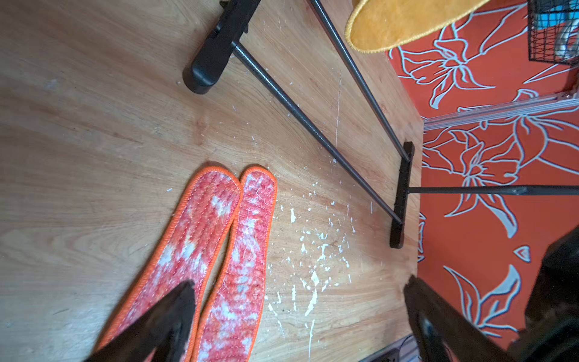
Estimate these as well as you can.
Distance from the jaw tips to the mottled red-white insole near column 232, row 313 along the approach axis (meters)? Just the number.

0.075

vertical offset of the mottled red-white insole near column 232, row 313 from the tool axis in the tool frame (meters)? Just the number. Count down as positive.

0.144

